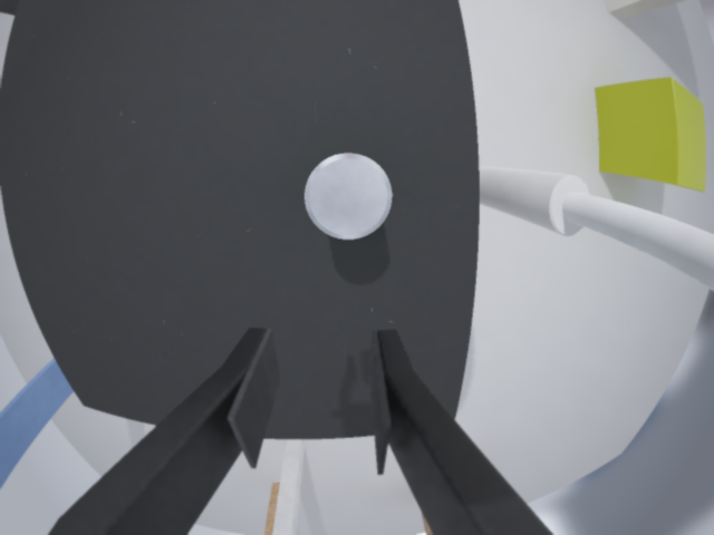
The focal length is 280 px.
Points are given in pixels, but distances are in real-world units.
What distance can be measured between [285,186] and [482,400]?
1.832 m

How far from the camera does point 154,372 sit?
1.345ft

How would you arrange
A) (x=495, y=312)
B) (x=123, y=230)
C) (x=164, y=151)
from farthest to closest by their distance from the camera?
(x=495, y=312) → (x=123, y=230) → (x=164, y=151)

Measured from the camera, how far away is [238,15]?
23.0 cm

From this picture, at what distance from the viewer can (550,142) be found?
3.417 ft

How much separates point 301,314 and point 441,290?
19.1cm

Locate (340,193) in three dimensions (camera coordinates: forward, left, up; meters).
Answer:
(0.202, 0.012, 0.054)

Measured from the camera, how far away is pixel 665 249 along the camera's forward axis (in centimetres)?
14.7

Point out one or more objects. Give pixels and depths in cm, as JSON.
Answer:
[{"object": "can", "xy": [348, 196], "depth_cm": 20.3}]

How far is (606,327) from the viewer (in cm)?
146.4

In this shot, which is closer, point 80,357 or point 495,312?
point 80,357

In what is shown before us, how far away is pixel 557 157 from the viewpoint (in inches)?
42.04

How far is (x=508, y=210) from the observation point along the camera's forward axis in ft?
1.461

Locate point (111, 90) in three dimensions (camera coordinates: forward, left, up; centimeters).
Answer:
(24.2, 36.0, 25.9)

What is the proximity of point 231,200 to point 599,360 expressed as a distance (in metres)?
2.580

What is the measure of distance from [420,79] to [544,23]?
1436mm

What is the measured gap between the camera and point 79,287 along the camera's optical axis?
1.130ft

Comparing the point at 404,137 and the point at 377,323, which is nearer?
the point at 404,137
